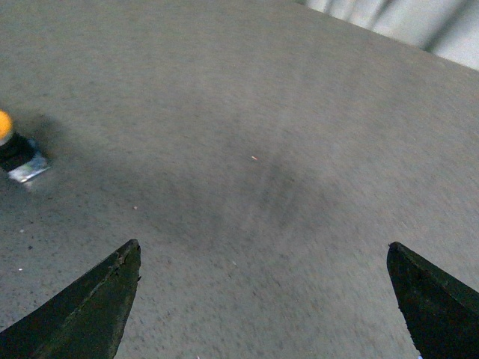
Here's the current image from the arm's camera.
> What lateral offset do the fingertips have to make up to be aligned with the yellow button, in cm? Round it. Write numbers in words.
twenty-one centimetres left
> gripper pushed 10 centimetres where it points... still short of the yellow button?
yes
